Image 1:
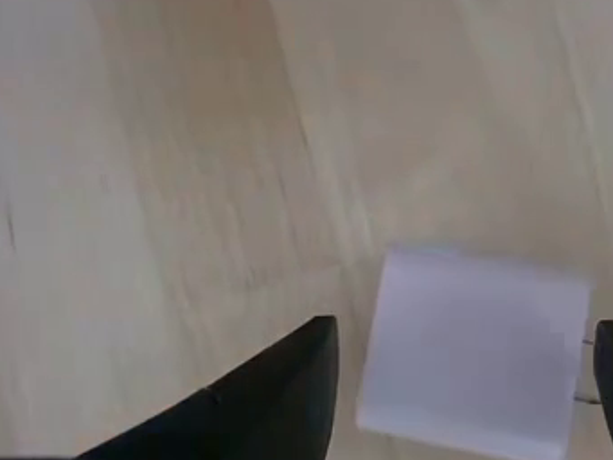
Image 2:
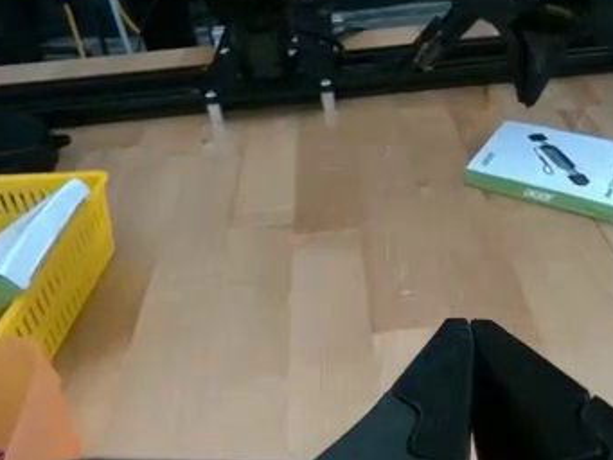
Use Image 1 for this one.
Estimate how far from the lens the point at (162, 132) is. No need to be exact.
162 millimeters
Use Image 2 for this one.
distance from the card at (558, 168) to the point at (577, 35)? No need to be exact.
93 millimeters
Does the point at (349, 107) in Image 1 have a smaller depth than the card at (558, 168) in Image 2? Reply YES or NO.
YES
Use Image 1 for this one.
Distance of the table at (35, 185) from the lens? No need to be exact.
167 millimeters
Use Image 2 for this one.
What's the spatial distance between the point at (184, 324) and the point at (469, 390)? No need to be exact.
304 millimeters
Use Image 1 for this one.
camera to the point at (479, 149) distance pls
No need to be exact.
144 millimeters
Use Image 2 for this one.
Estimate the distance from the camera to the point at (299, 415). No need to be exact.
295 millimeters
